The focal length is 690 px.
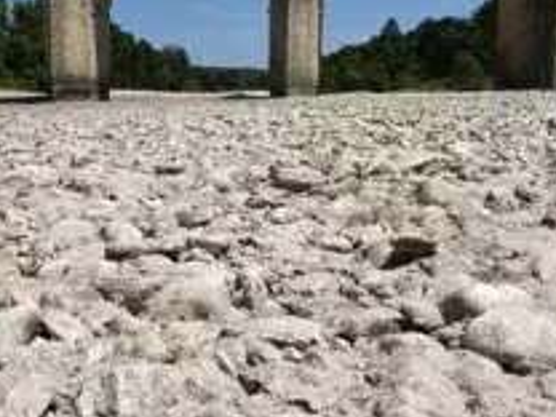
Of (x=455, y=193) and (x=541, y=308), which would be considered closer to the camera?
(x=541, y=308)

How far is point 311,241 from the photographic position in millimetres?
2535

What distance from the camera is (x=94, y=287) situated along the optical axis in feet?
7.01

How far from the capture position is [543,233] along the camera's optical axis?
2576 millimetres

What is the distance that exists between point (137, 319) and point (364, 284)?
696 mm

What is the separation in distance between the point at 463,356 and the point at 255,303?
0.61 meters

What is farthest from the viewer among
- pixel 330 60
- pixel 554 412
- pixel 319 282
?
pixel 330 60

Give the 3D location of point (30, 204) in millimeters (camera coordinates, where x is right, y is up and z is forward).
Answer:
(-1121, 20, 3047)

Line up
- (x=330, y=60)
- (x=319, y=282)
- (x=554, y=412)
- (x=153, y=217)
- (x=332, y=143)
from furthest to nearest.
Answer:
1. (x=330, y=60)
2. (x=332, y=143)
3. (x=153, y=217)
4. (x=319, y=282)
5. (x=554, y=412)

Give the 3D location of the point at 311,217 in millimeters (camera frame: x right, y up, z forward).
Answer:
(129, -36, 2807)

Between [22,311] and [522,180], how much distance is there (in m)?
2.24

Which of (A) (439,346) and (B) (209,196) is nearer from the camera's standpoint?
(A) (439,346)

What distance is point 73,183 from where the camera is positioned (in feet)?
11.2

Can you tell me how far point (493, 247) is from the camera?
2424 millimetres

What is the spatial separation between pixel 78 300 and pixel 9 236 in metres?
0.74

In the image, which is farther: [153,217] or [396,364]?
[153,217]

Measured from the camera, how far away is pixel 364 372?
1673 mm

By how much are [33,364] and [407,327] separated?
0.98m

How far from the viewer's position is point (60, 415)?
1.51m

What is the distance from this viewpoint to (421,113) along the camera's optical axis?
6.47 metres

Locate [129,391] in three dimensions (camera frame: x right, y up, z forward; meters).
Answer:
(-0.34, -0.41, 1.54)

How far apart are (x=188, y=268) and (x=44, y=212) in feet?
3.25

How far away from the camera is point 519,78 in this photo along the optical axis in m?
16.1
